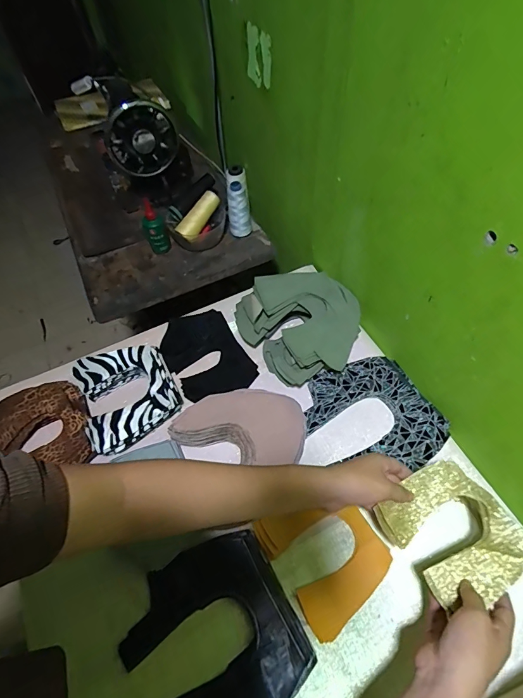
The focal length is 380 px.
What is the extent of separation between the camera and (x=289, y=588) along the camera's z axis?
1.491ft

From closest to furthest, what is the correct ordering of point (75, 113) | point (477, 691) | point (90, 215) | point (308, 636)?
point (477, 691), point (308, 636), point (90, 215), point (75, 113)

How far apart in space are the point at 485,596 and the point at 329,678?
0.191 meters

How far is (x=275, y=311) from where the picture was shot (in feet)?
2.027

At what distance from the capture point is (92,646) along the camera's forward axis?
43.4cm

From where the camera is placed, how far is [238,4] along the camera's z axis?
23.74 inches

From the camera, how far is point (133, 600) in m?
0.460

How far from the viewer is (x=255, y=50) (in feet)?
1.991

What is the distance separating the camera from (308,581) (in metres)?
0.459

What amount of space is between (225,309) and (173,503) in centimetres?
43.0

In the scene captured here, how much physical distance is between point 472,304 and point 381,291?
16.0cm

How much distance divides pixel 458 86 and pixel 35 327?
178.7 centimetres

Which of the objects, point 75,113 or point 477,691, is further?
point 75,113

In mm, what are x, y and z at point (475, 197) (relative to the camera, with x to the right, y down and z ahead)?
(207, -146, 364)

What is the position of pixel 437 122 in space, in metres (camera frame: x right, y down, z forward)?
(0.171, -0.220, 0.365)

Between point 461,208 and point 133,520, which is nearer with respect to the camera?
point 133,520

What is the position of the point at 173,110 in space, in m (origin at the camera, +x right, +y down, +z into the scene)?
(-0.249, -0.673, 1.062)

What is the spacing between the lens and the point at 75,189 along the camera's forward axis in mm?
957

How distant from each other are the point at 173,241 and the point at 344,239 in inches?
14.57

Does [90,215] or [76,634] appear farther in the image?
[90,215]

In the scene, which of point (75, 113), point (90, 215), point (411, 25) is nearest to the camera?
point (411, 25)

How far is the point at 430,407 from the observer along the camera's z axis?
549 mm

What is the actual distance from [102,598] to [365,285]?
0.563 m
